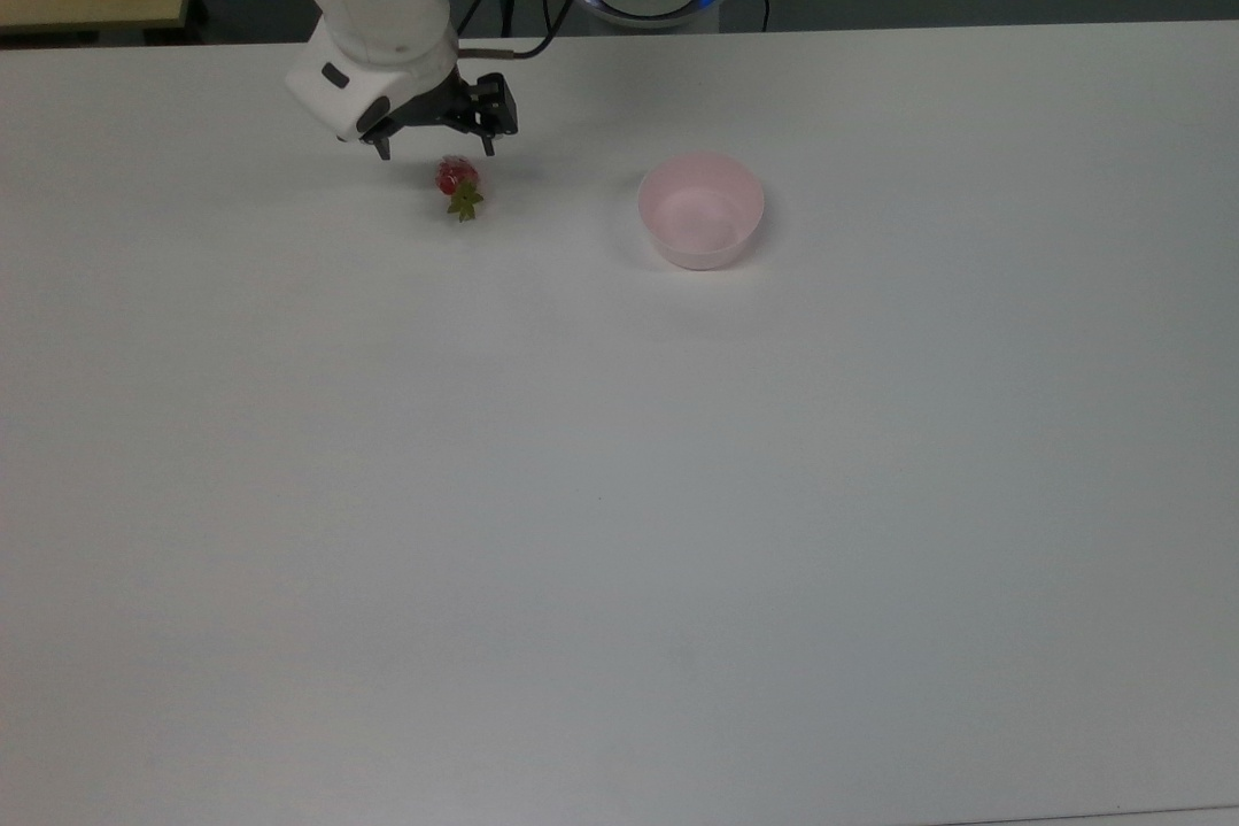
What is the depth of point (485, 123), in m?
0.90
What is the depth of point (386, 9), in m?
0.67
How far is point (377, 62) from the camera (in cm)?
72.4
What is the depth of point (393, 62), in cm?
72.4
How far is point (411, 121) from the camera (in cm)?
82.0
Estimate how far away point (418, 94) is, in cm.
78.4
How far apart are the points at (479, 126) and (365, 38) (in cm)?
18.9
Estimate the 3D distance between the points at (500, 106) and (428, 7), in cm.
16.2
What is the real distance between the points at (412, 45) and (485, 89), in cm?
13.8
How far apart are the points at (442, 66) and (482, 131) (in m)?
0.14
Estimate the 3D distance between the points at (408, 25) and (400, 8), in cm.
2.5
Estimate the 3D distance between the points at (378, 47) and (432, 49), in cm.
3.9
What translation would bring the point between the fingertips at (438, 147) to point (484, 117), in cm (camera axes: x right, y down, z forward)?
5.2, -1.6, -3.9
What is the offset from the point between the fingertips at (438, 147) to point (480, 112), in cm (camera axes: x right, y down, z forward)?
4.9, -2.1, -4.0
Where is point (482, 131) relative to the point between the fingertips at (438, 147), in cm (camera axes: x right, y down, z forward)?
5.2, -0.3, -4.4
